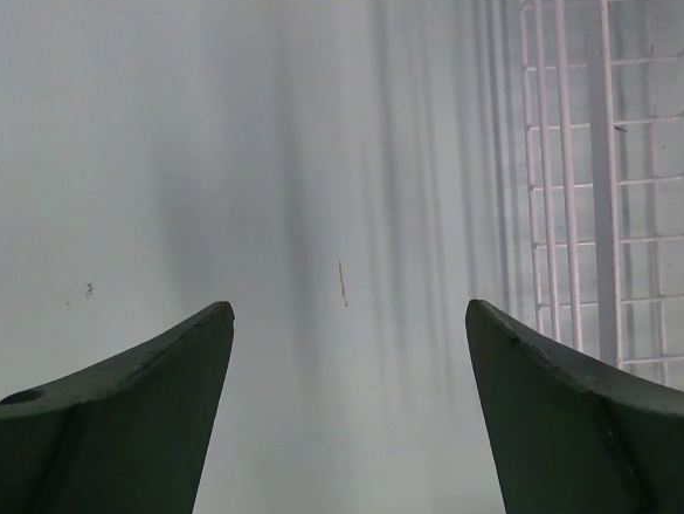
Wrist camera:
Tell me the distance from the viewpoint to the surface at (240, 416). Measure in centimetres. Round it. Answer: 24 centimeters
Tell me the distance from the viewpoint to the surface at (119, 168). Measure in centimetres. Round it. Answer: 24 centimeters
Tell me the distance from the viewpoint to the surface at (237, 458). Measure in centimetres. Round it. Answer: 24 centimeters
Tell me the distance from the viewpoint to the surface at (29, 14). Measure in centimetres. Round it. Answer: 23 centimeters
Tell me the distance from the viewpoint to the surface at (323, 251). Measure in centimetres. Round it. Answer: 24 centimeters
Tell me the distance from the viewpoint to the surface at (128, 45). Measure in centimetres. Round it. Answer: 23 centimeters
